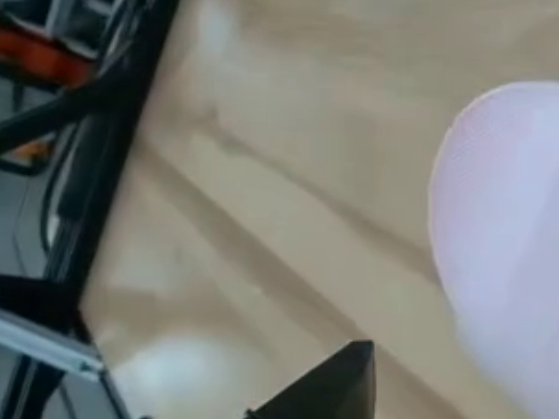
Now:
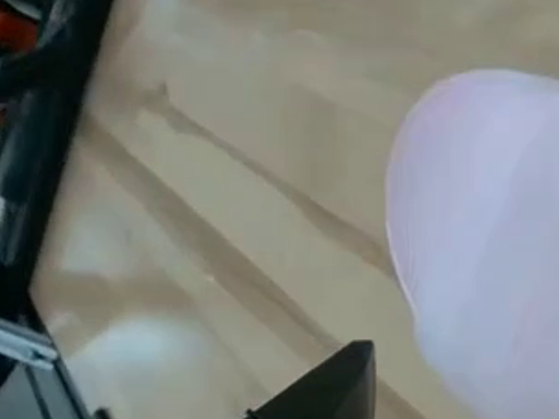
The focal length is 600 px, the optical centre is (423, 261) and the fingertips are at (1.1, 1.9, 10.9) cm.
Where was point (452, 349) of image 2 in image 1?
[494, 346]
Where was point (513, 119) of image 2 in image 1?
[552, 123]
